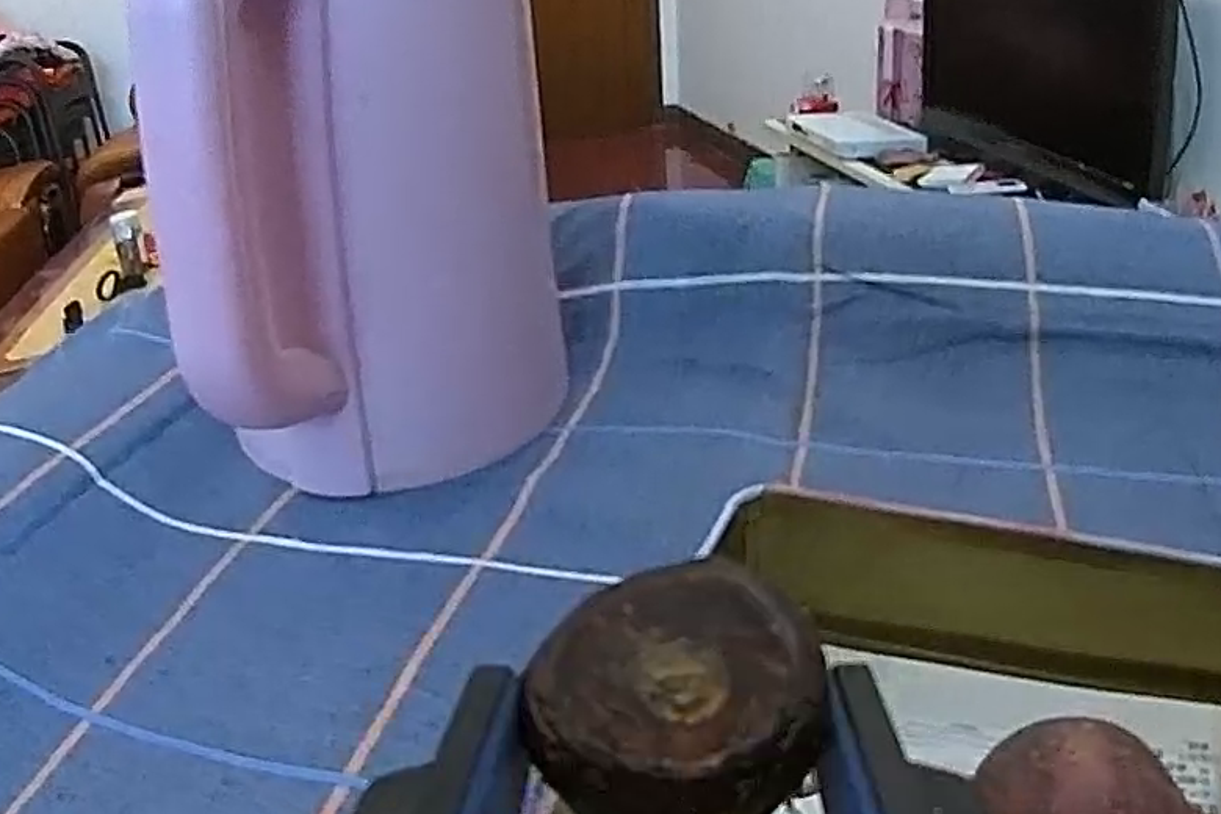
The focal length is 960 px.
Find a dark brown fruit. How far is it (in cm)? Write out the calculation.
Position in the image: (675, 705)
Edge pixels: (523, 733), (825, 678)
Size in pixels = √((825 - 523)² + (733 - 678)²) = 307 px
Real size ≈ 3.5 cm
Distance = focal length · real size / size in pixels = 960 · 3.5 / 307 = 10.9 cm
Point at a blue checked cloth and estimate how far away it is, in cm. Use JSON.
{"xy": [74, 662], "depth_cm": 24.2}
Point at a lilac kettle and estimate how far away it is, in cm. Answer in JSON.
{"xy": [326, 27], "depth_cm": 25.0}
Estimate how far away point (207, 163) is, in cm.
21.7
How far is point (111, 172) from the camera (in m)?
2.769
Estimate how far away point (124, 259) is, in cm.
172.5
